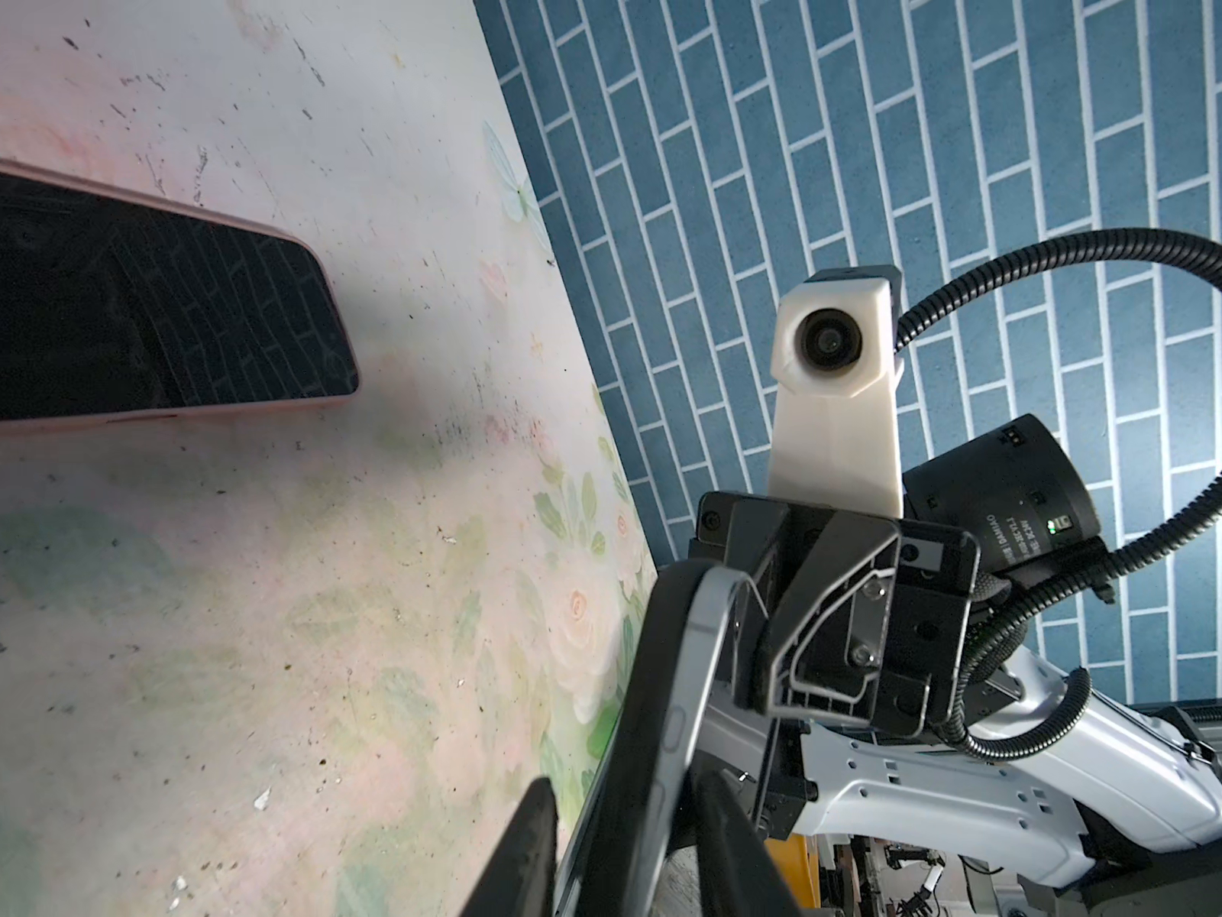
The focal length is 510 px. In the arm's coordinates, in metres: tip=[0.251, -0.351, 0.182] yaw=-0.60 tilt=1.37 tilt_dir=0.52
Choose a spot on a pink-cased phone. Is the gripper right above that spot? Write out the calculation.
Pink-cased phone: at (112, 319)
Going straight down, the gripper lands at: (96, 838)
Error right in the image ~ -0.068 m, after correcting for the viewing angle (in raw pixels, the point is right of the landing spot)
Error up in the image ~ 0.134 m
Image right, in the arm's axes = (cos(yaw), sin(yaw)) = (cos(-0.60), sin(-0.60)) = (0.825, -0.565)
Image up, in the arm's axes = (-sin(yaw), cos(yaw)) = (0.565, 0.825)
Move = error right * image right + error up * image up = -0.068 * (0.825, -0.565) + 0.134 * (0.565, 0.825) = (0.020, 0.149) m
Target = tip + move = (0.251, -0.351) + (0.020, 0.149) = (0.271, -0.202) m
Length of the move = sqrt(0.020**2 + 0.149**2) = 0.150 m
Lined up (within 0.02 m)? 0.150 >= 0.02, so no
